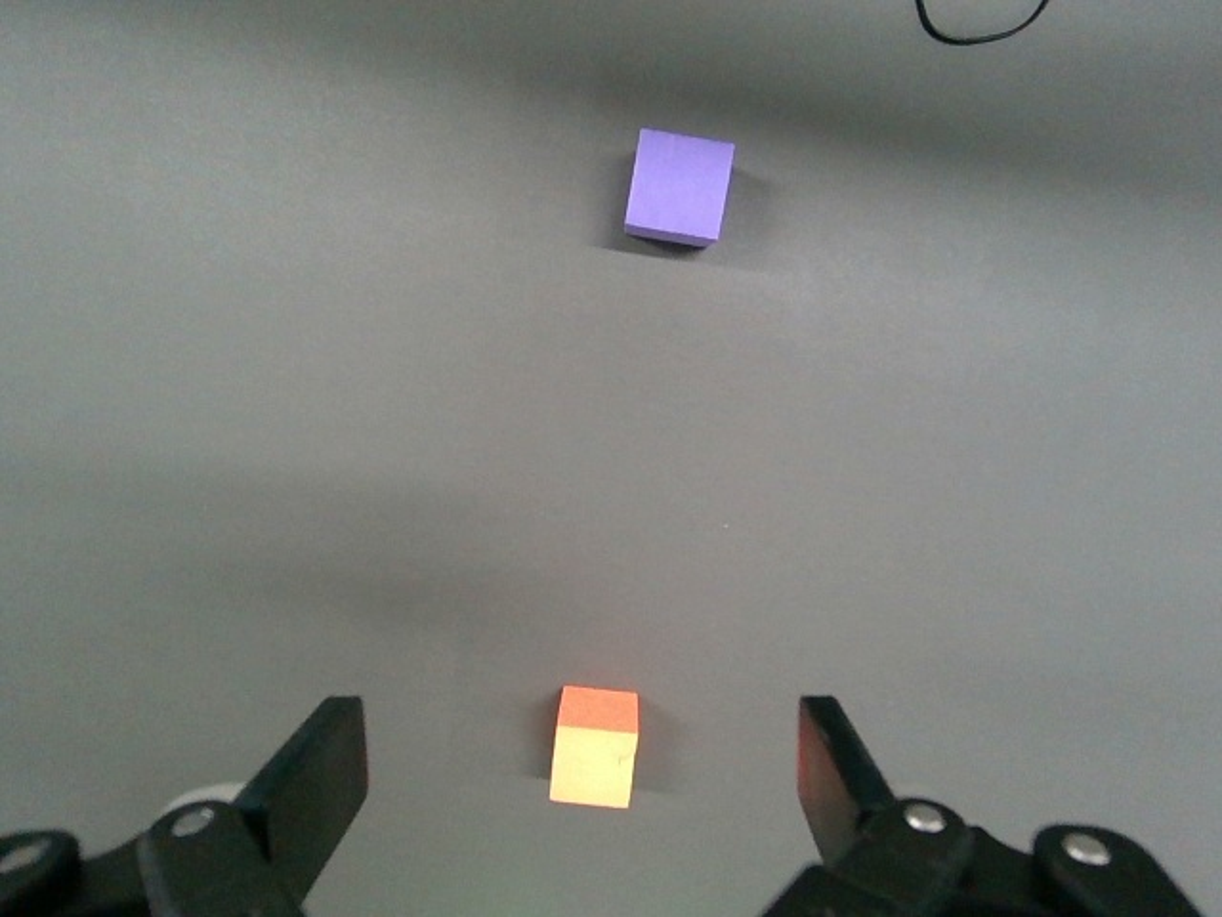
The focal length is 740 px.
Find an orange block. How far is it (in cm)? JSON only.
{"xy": [600, 721], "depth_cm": 55.2}
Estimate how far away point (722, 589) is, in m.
0.580
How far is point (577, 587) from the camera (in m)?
0.581
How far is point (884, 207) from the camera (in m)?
0.525
